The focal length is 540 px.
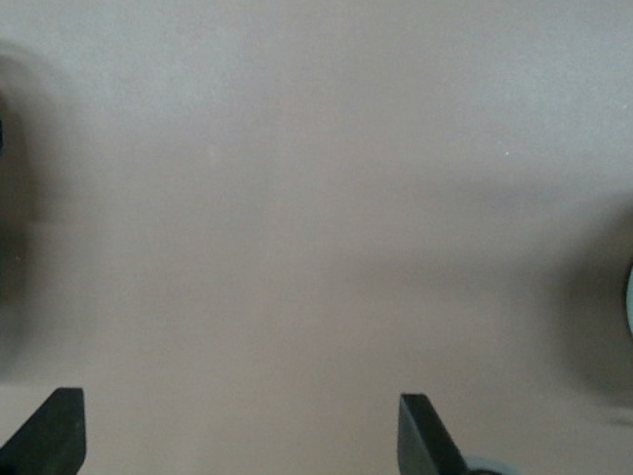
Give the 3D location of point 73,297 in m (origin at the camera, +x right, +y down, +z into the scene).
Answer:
(-0.292, 0.072, 0.623)

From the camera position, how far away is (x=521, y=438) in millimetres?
673

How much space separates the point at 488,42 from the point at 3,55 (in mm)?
530

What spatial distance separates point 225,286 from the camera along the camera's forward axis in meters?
0.624

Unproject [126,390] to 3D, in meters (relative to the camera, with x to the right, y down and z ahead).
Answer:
(-0.236, 0.189, 0.650)

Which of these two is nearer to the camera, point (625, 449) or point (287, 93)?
point (287, 93)

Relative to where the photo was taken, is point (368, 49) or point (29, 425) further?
point (368, 49)

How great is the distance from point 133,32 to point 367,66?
0.257m

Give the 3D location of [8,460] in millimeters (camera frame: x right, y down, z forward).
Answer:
(-69, 50, 115)

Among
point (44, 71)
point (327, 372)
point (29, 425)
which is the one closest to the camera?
point (29, 425)

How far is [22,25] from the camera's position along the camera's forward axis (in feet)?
1.818

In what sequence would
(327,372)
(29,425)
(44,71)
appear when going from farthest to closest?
(327,372)
(44,71)
(29,425)

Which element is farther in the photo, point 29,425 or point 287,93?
point 287,93

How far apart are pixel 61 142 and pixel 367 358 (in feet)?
1.426

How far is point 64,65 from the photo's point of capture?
56.5cm

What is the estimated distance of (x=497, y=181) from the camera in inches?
23.79

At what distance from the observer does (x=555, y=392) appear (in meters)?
0.660

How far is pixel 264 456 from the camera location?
0.672 metres

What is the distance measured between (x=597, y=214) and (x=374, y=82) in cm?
29.0

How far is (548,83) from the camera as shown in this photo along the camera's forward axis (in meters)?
0.583

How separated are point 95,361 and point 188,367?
0.115m

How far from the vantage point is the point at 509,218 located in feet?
2.014

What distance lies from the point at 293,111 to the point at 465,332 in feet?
1.062
